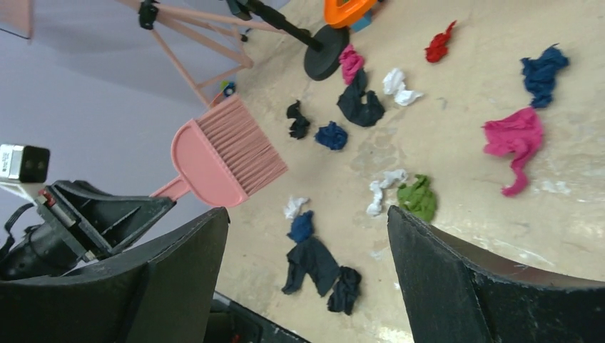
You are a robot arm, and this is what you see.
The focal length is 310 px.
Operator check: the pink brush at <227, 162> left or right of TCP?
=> left
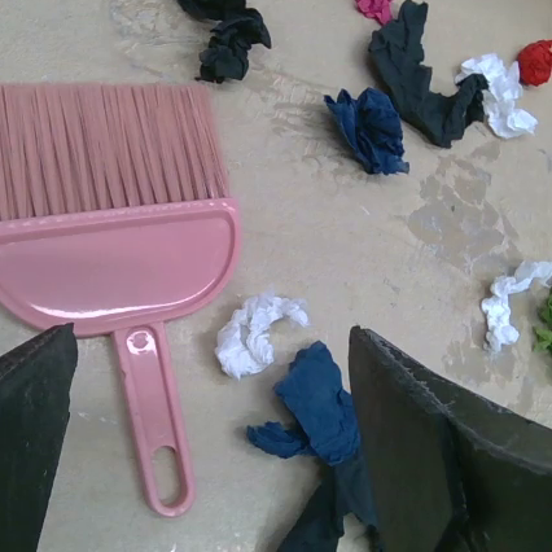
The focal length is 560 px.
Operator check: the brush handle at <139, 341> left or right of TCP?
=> left
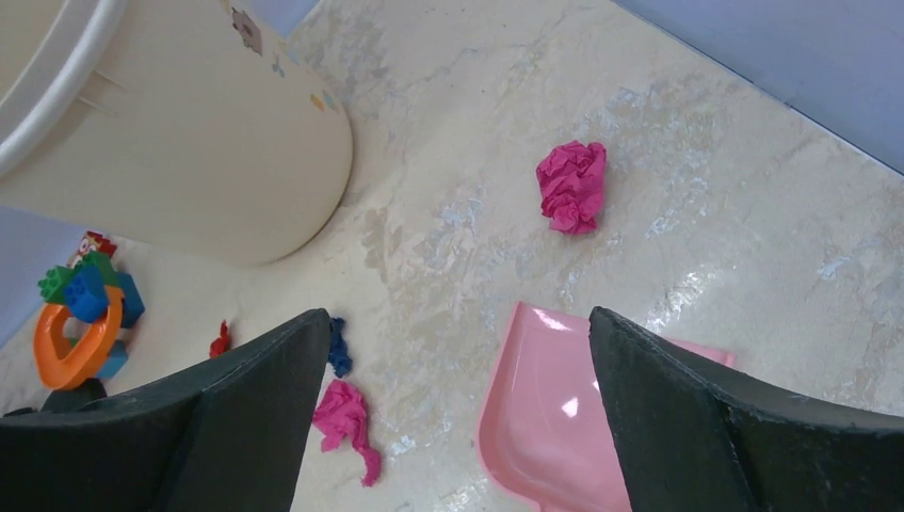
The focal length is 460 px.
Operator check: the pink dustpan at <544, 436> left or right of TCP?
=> right
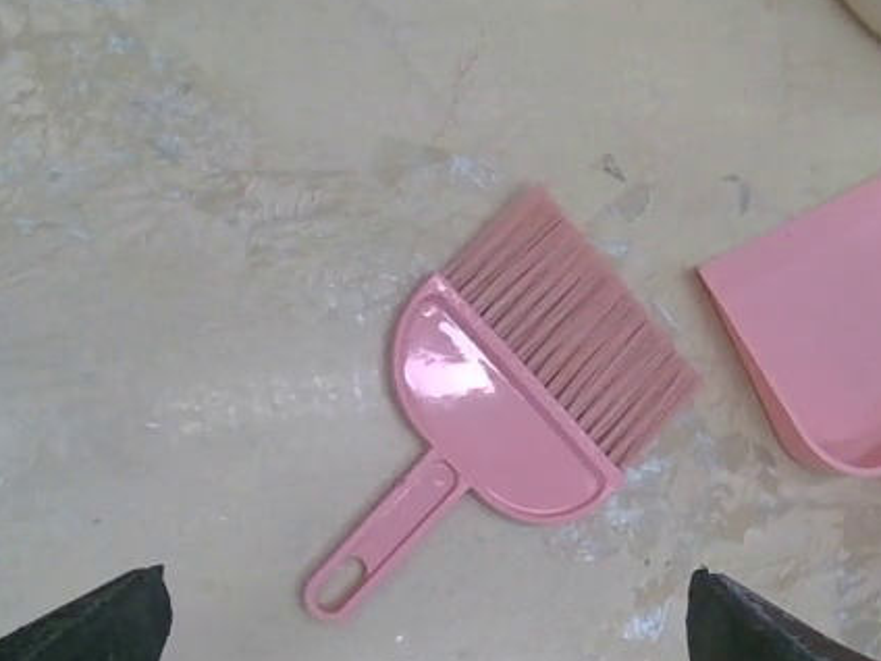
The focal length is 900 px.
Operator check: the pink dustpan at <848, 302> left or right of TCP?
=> right
